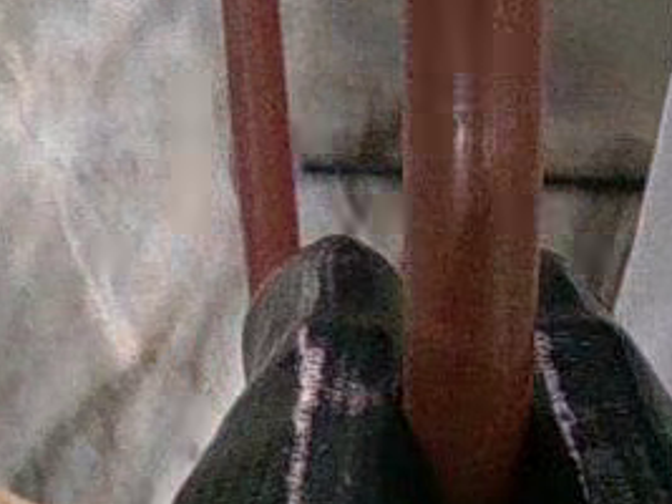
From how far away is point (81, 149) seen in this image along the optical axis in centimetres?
85.9

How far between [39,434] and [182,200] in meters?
0.217

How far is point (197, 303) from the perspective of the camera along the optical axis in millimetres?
818

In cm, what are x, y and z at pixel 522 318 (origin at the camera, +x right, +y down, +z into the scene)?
(1.2, 0.4, 6.4)

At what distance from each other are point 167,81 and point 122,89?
39 mm

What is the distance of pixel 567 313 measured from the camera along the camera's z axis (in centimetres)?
7.2

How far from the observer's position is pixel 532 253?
0.063m

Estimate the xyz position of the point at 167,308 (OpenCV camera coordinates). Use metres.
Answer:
(-0.134, 0.046, 0.816)

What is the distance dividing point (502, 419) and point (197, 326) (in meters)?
0.758

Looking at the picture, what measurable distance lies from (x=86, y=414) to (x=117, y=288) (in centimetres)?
10.2

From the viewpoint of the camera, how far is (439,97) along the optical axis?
6.1 centimetres

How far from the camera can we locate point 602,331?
0.070 m

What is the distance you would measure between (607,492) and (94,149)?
83.5cm

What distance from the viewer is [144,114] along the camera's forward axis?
34.27 inches

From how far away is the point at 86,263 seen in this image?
827 mm

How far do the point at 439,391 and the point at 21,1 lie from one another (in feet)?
3.001

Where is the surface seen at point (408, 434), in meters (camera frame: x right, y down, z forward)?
(0.005, 0.012, 0.065)

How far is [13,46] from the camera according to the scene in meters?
0.889
